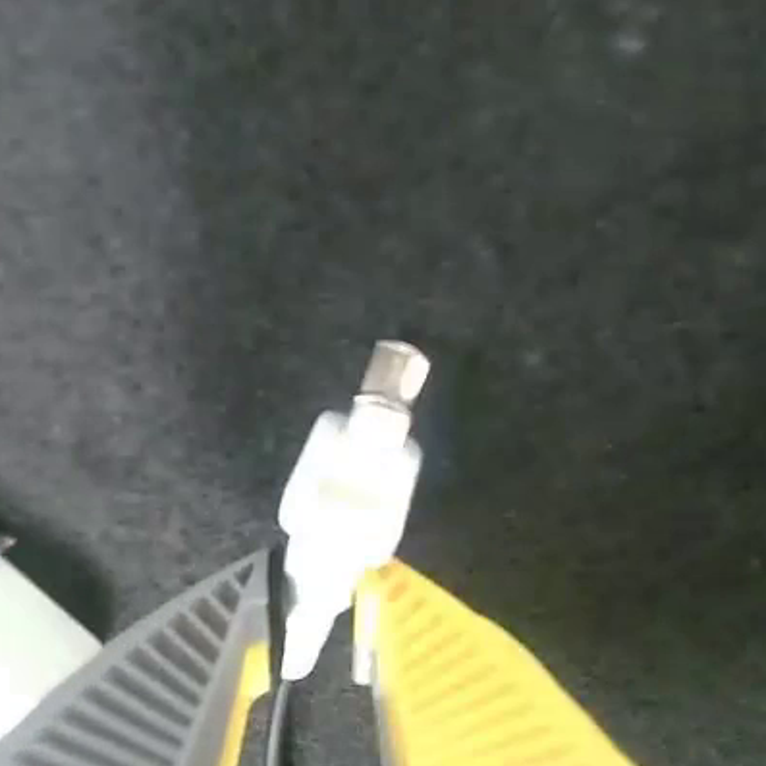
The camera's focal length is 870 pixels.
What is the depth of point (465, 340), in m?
0.11
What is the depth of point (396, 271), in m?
0.10
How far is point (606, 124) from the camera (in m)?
0.10
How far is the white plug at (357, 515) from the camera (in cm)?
11.0
